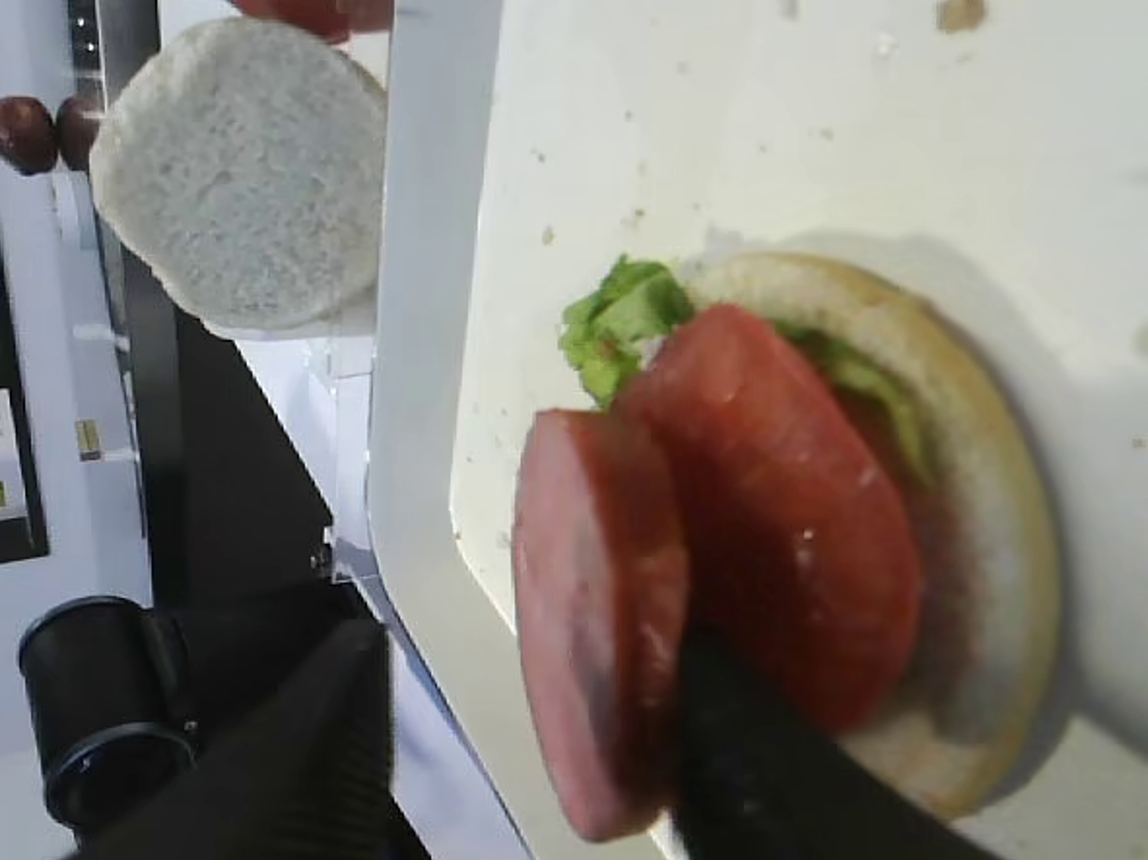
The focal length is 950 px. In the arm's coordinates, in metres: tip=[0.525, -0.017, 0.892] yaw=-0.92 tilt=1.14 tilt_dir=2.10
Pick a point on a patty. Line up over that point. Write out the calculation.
Patty: at (603, 641)
Spot straight below the gripper: (570, 686)
Error right in the picture ≈ 0.010 m
Error up in the picture ≈ 0.011 m
Picture right, in the arm's axes = (cos(yaw), sin(yaw)) = (cos(-0.92), sin(-0.92)) = (0.606, -0.796)
Picture up, in the arm's axes = (-sin(yaw), cos(yaw)) = (0.796, 0.606)
Move = error right × picture right + error up × picture up = 0.010 × (0.606, -0.796) + 0.011 × (0.796, 0.606) = (0.015, -0.001) m
New position = tip + move = (0.525, -0.017) + (0.015, -0.001) = (0.540, -0.018) m
Length of the move = √(0.015² + (-0.001)²) = 0.015 m
Already lined up (within 0.02 m)? 0.015 < 0.02, so yes
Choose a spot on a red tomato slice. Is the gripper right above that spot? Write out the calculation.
Red tomato slice: at (779, 525)
Spot straight below the gripper: (570, 686)
Error right in the picture ≈ 0.004 m
Error up in the picture ≈ 0.018 m
Picture right, in the arm's axes = (cos(yaw), sin(yaw)) = (cos(-0.92), sin(-0.92)) = (0.606, -0.796)
Picture up, in the arm's axes = (-sin(yaw), cos(yaw)) = (0.796, 0.606)
Move = error right × picture right + error up × picture up = 0.004 × (0.606, -0.796) + 0.018 × (0.796, 0.606) = (0.017, 0.008) m
New position = tip + move = (0.525, -0.017) + (0.017, 0.008) = (0.542, -0.009) m
Length of the move = √(0.017² + 0.008²) = 0.019 m
Lined up (within 0.02 m)? 0.019 < 0.02, so yes
